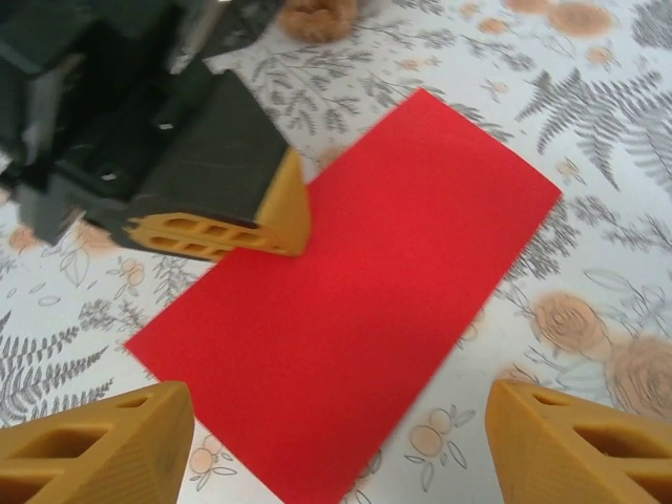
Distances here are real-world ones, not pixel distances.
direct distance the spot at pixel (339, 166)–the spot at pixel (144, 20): 108 millimetres.
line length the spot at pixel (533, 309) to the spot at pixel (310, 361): 107 millimetres.
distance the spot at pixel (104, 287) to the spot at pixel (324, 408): 148 millimetres.
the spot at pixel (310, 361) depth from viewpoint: 160 millimetres.
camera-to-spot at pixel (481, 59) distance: 281 millimetres.
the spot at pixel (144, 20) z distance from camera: 100 millimetres.
